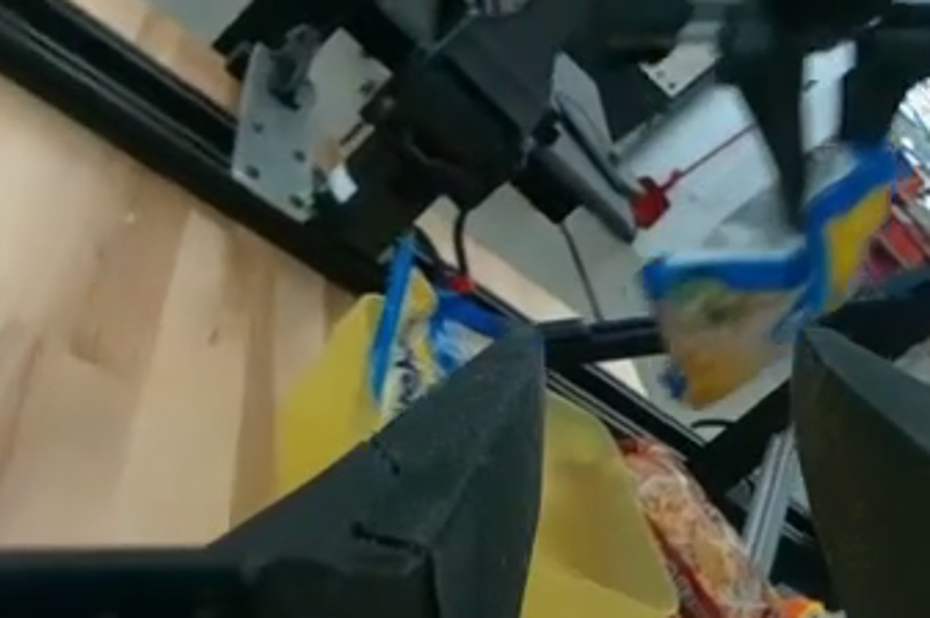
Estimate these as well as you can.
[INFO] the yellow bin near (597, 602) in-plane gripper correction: 0.8 cm to the left, then 24.5 cm down
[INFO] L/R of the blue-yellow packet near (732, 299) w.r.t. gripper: Right
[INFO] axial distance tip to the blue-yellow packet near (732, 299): 21.5 cm
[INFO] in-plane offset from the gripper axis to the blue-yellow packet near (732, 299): 4.4 cm to the right, then 9.4 cm down
